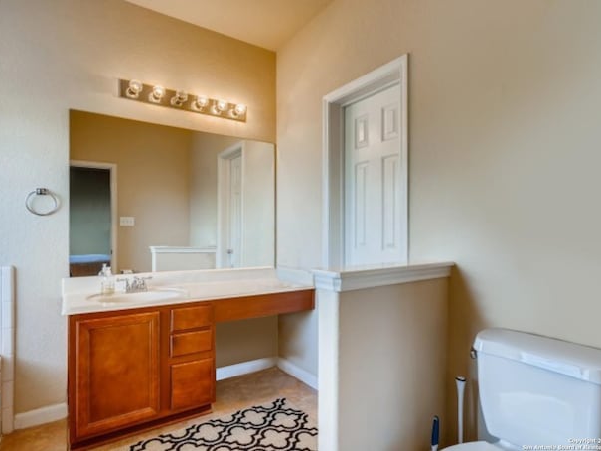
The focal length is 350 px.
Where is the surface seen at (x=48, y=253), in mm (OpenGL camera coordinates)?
(-1521, -170, -2095)

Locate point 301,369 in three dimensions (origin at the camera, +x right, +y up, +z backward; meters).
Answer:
(0.01, -1.12, -2.75)

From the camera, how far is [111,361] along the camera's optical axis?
1831mm

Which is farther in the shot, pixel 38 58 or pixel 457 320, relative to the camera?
pixel 38 58

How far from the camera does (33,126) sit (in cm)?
205

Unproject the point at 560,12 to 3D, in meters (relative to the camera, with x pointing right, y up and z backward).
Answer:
(0.98, 0.81, -1.35)

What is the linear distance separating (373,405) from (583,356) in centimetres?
74

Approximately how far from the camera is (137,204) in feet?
8.05

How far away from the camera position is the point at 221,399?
2400mm

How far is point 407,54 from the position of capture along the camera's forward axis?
1927 millimetres

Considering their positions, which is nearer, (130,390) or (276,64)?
(130,390)

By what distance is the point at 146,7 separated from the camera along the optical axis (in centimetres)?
240

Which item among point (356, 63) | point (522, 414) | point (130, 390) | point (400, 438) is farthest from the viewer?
point (356, 63)

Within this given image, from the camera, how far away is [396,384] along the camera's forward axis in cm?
149

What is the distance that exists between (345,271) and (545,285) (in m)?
0.79

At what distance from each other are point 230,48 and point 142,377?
7.96 ft

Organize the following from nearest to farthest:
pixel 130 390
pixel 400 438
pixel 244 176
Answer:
pixel 400 438 → pixel 130 390 → pixel 244 176

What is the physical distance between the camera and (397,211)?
2093 millimetres

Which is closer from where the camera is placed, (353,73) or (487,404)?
(487,404)

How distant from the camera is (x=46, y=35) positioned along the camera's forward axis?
209cm

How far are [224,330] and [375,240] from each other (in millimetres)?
1380

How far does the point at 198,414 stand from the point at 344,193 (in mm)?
1722

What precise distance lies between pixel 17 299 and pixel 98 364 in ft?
2.28
